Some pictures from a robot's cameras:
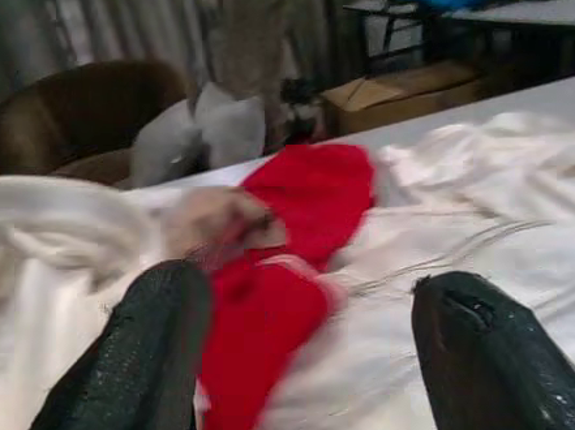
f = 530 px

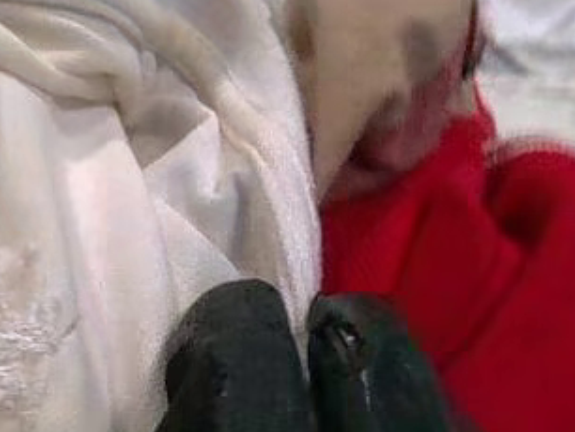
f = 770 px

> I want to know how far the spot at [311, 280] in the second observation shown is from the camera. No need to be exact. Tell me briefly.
I'd say 0.11 m.
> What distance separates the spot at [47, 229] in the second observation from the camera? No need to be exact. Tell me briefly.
Depth: 0.10 m.
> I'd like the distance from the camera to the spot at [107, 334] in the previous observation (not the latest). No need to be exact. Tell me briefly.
Roughly 0.07 m from the viewpoint.
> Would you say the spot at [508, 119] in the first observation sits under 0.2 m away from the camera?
no
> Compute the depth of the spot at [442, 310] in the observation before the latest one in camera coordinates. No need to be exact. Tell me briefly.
Depth: 0.09 m.
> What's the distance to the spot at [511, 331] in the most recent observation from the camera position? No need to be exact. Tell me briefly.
Approximately 0.11 m.
